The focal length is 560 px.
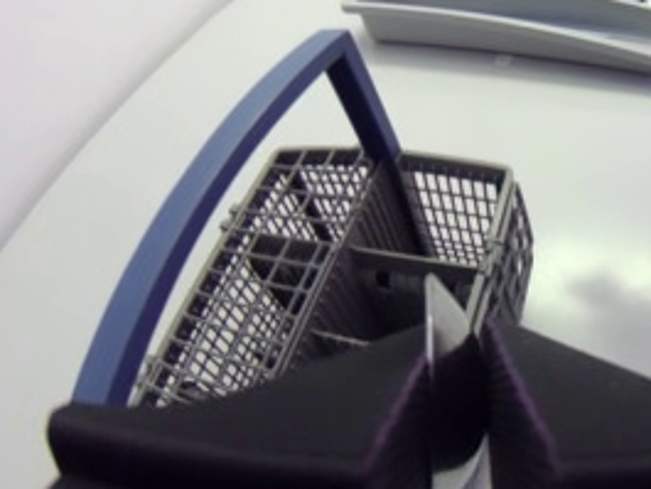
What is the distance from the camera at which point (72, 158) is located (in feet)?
2.30

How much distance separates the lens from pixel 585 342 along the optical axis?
32.0 cm

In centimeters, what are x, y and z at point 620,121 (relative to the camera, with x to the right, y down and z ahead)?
(24.8, -10.3, 41.6)

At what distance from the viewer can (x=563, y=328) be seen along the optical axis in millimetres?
332

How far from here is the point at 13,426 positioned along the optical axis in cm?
44.3

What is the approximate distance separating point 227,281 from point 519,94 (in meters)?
0.34

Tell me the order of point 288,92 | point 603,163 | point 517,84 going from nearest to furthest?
point 288,92
point 603,163
point 517,84

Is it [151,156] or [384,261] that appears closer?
[384,261]

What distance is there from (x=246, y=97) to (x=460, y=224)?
168mm

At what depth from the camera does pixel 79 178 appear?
0.64 m

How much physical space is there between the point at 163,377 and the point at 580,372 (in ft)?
0.80

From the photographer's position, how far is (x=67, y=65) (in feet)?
2.15

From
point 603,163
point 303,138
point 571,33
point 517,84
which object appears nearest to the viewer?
point 603,163

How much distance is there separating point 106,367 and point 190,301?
0.439 ft

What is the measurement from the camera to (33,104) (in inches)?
24.82

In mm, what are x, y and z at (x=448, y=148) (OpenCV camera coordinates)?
(105, -82, 465)

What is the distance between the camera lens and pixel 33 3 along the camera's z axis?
1.916 ft

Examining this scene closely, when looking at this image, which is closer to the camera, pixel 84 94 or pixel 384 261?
pixel 384 261

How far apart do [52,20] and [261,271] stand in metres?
0.54

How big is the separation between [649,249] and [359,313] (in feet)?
0.69

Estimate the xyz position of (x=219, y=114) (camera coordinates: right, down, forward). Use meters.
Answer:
(-0.124, -0.143, 0.615)

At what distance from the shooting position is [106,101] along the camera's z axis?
28.49 inches

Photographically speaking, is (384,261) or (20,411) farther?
(20,411)
